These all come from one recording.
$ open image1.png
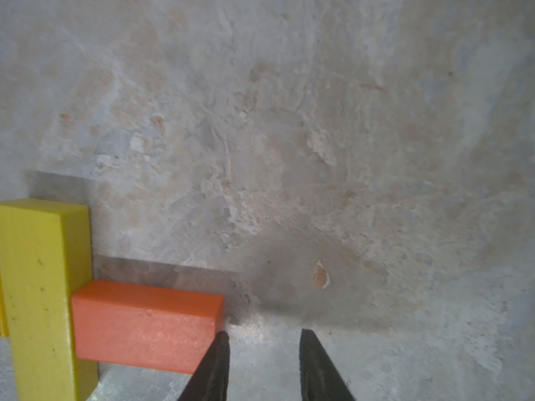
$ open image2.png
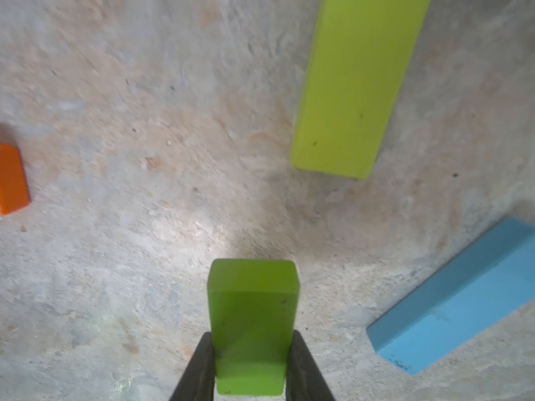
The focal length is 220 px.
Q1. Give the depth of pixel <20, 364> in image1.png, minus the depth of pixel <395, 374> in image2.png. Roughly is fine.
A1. -5 cm.

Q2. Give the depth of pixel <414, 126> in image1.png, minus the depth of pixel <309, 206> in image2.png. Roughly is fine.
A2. -2 cm.

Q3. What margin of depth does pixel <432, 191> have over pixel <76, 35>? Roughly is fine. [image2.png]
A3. Approximately 2 cm.

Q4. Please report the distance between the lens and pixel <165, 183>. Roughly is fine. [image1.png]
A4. Approximately 10 cm.

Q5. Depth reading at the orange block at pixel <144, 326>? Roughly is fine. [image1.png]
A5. Approximately 9 cm.

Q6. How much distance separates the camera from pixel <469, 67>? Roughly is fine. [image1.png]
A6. Approximately 9 cm.

